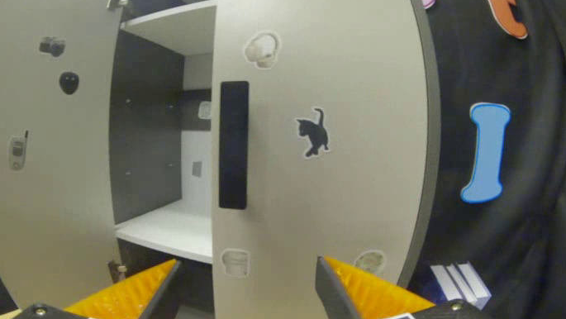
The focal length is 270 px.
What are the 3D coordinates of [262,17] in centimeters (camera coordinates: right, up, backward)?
(-2.1, 21.0, -30.3)

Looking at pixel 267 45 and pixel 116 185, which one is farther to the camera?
pixel 116 185

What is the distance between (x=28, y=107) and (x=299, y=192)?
1.235 ft

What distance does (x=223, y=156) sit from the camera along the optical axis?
0.286 m

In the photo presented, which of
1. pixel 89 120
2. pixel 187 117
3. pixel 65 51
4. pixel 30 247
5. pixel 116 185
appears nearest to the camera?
pixel 30 247

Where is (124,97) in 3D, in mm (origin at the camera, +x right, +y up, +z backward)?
(-294, 134, -422)

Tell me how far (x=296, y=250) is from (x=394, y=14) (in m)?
0.365

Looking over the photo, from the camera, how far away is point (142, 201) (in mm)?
496

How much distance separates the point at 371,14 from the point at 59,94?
44.4 cm

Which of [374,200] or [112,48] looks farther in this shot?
[112,48]

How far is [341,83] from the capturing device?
0.294 m

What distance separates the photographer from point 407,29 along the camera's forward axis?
0.889 ft

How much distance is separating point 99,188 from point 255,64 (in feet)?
1.114

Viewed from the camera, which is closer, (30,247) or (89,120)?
(30,247)

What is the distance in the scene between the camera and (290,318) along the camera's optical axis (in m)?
0.339

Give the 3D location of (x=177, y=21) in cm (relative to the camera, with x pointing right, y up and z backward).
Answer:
(-18.3, 28.7, -39.4)

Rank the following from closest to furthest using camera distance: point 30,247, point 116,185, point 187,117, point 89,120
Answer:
1. point 30,247
2. point 89,120
3. point 116,185
4. point 187,117

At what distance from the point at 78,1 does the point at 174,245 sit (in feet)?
1.599

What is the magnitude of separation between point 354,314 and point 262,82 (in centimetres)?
28.8

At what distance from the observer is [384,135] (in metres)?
0.292

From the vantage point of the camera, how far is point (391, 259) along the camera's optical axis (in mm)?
306

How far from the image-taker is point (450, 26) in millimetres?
541

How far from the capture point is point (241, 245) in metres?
0.334
